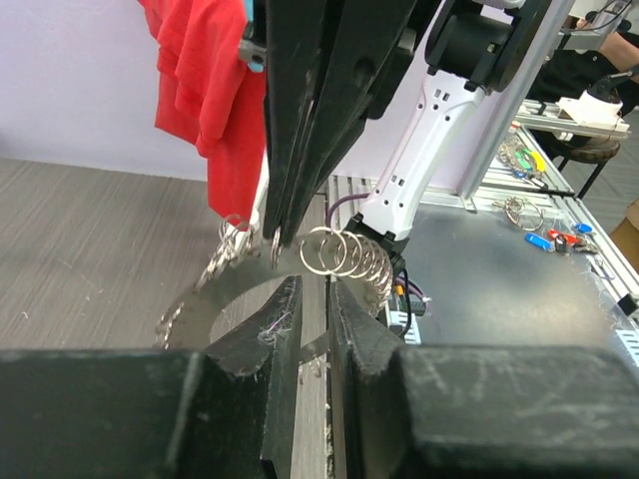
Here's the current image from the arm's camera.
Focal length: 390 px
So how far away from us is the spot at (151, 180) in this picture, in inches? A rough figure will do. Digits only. 29
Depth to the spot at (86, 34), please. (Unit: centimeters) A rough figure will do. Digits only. 63
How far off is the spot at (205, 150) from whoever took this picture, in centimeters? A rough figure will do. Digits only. 44
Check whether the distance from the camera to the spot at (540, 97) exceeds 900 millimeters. Yes
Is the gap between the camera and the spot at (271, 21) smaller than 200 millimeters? Yes
